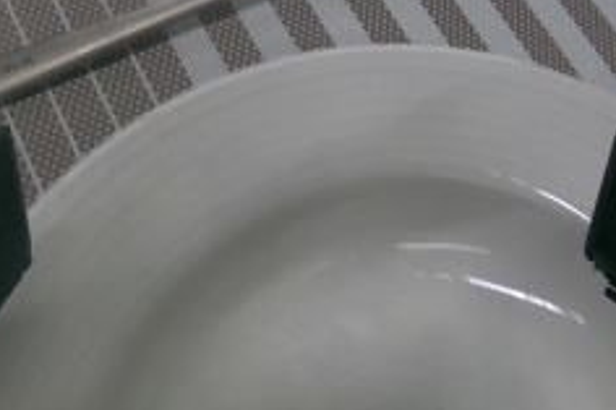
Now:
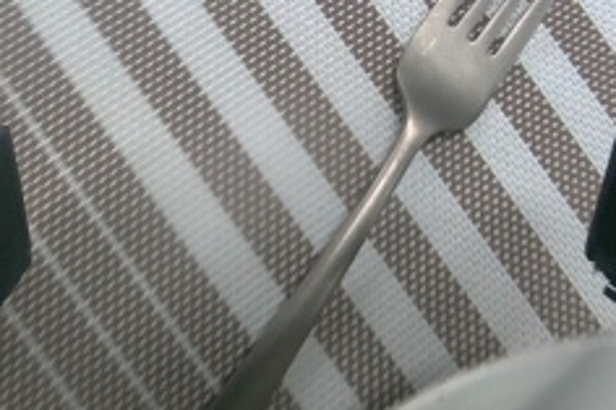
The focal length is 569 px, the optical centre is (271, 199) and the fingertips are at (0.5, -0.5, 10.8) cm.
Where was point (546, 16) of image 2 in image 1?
out of view
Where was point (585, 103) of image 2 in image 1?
[480, 0]
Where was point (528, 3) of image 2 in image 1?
out of view
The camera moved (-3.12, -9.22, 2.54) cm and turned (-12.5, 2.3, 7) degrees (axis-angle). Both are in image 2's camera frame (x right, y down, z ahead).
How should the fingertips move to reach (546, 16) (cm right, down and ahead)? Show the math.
Same point in image 1: out of view, so can't triangulate
Depth ≈ 13.7 cm
Right of the camera = (x - centre x) × depth / focal length = (546 - 271) × 13.7 / 569 = 6.6 cm
Down from the camera = (y - centre y) × depth / focal length = (16 - 199) × 13.7 / 569 = -4.4 cm
Offset = (right, down, depth) - fingertips = (6.6, -4.4, 13.7) - (0.5, -0.5, 10.8) = (6.1, -3.9, 2.9) cm
Between the fingers? no
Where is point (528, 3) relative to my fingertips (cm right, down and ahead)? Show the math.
Same point in image 1: out of view, so can't triangulate
Depth ≈ 13.6 cm
Right of the camera = (x - centre x) × depth / focal length = (528 - 271) × 13.6 / 569 = 6.1 cm
Down from the camera = (y - centre y) × depth / focal length = (3 - 199) × 13.6 / 569 = -4.7 cm
Offset = (right, down, depth) - fingertips = (6.1, -4.7, 13.6) - (0.5, -0.5, 10.8) = (5.6, -4.2, 2.8) cm
Between the fingers? no
